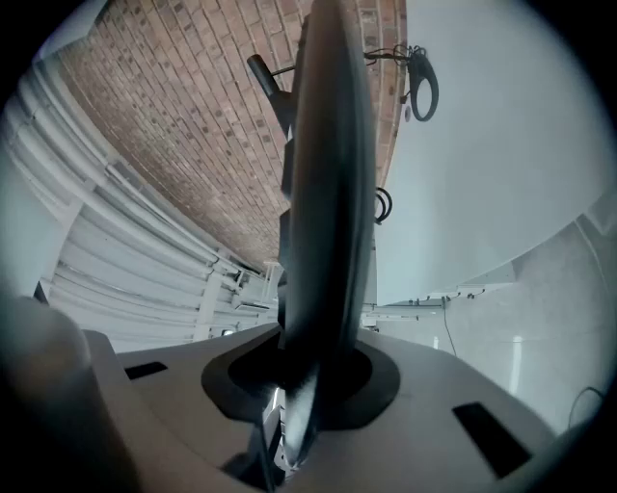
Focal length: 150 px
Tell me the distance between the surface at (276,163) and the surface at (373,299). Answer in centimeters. It's about 124.1 cm.
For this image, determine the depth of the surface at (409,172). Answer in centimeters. Looks like 44.5 cm.
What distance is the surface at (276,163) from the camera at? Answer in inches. I'd estimate 29.4 in.
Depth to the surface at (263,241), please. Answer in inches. The surface at (263,241) sits about 65.4 in away.
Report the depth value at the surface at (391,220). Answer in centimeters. 66.1 cm or so.
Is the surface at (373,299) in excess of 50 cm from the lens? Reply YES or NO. YES
